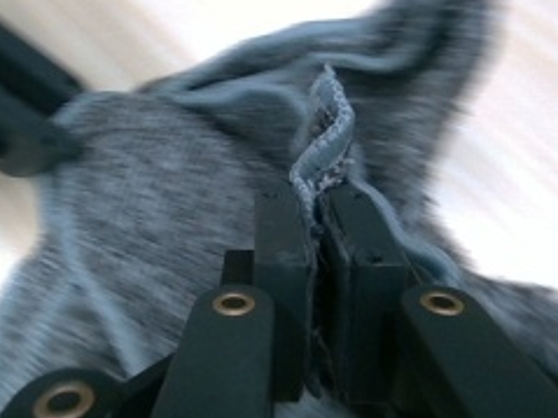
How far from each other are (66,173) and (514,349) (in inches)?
5.30

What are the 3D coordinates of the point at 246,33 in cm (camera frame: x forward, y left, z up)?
(19.4, 1.3, 6.8)

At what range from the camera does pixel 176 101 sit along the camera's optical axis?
16.7 cm

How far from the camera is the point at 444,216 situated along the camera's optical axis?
0.564 feet

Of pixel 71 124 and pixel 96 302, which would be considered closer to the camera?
pixel 96 302

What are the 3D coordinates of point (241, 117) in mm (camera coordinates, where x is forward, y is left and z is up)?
(163, 12, 30)

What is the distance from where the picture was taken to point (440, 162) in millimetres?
180

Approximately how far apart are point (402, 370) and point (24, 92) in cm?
13.1

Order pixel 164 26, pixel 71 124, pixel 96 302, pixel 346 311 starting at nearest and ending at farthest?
pixel 346 311 → pixel 96 302 → pixel 71 124 → pixel 164 26

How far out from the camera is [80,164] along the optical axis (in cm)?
15.6

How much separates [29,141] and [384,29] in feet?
0.375

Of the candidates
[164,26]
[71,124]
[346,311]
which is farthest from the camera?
[164,26]

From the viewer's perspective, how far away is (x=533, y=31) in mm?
206

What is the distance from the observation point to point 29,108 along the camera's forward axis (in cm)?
14.6

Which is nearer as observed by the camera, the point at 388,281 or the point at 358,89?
the point at 388,281

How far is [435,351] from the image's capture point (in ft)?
0.208

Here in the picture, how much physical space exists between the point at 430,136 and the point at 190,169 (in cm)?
7.8

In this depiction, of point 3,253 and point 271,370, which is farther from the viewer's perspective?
point 3,253

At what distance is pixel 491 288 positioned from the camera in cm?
15.4

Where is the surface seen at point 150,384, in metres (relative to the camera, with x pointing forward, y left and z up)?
(0.066, 0.017, -0.023)

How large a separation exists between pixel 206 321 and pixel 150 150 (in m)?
0.101

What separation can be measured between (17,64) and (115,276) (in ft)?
0.224

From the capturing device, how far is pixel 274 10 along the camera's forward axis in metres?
0.200
